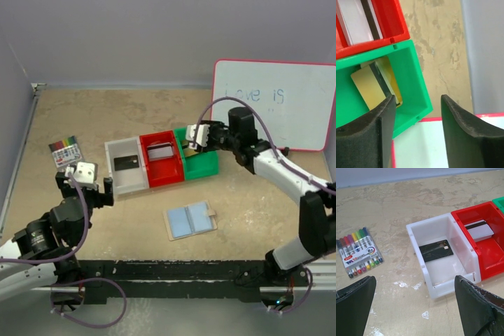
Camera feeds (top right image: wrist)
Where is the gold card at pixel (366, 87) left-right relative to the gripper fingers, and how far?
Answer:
Something like 8.5 cm left.
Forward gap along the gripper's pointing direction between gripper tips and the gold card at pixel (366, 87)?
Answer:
Around 8.0 cm forward.
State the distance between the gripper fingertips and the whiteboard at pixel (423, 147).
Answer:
Distance is 16.8 cm.
